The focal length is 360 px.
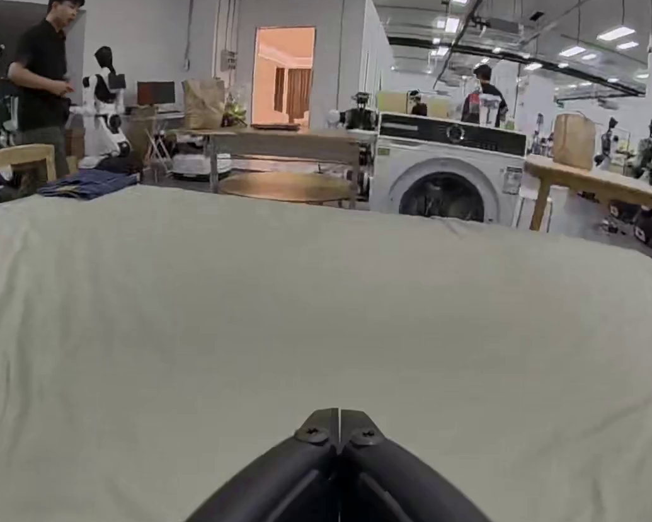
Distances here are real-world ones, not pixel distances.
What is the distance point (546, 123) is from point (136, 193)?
7.691m

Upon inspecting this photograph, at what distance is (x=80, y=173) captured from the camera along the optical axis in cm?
103.3

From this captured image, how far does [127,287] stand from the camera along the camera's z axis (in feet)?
1.559

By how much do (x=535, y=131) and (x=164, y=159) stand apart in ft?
22.309

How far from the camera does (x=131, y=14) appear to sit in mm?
4058

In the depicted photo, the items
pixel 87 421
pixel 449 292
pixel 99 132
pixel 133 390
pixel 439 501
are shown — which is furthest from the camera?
pixel 99 132

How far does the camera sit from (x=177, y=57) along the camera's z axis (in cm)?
517.6

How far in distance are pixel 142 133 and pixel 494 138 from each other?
4319mm

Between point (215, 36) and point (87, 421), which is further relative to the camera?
point (215, 36)

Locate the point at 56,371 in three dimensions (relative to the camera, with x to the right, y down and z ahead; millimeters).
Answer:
(-283, 116, 297)

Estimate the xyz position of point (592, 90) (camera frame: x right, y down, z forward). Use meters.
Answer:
(5.788, -3.716, 5.794)

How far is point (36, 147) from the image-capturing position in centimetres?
139.1

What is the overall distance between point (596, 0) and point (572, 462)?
9087mm

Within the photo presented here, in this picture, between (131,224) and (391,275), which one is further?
(131,224)

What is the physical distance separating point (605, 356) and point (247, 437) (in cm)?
45.3

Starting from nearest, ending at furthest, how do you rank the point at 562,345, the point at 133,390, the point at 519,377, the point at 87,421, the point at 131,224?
the point at 87,421
the point at 133,390
the point at 519,377
the point at 562,345
the point at 131,224

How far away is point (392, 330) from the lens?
43.1 centimetres

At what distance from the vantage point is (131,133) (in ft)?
13.337

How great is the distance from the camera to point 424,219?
0.937 meters

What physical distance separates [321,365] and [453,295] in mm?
267

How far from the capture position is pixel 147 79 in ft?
15.465

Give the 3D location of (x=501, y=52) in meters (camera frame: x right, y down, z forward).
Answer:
(3.867, -4.650, 6.466)

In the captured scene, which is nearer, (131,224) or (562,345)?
(562,345)
